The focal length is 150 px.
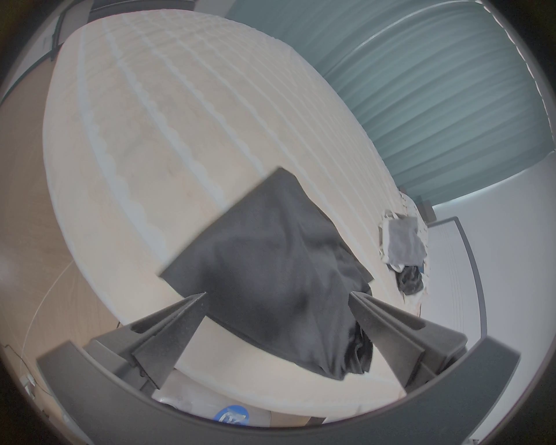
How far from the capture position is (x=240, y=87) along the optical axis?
0.743ft

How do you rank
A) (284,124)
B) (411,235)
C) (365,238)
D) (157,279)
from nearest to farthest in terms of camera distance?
1. (157,279)
2. (284,124)
3. (365,238)
4. (411,235)

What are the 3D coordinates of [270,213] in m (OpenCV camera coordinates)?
(-0.007, -0.010, 0.168)

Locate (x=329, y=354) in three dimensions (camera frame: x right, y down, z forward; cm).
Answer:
(7.4, 18.5, 16.1)

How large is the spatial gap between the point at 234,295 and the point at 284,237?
8.0 centimetres

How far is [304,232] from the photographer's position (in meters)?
0.187

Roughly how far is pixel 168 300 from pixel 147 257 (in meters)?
0.039

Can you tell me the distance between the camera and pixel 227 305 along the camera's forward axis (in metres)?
0.118

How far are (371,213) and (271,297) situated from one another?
41.3 cm

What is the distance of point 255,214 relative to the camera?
0.157m

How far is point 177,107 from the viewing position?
144 mm

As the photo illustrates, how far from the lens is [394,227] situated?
403 millimetres

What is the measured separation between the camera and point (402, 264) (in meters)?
0.367

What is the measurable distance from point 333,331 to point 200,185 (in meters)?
0.250

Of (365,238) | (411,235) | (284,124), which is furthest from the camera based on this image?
(411,235)

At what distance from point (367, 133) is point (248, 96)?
4.816 feet

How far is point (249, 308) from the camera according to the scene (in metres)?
0.128

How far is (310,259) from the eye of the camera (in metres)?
0.181

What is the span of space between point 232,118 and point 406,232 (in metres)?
0.536

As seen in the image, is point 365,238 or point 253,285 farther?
point 365,238

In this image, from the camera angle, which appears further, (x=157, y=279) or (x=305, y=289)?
(x=305, y=289)

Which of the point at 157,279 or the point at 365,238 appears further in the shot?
the point at 365,238

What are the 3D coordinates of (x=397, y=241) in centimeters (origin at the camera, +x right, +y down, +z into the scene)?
(36.7, 5.9, 38.0)
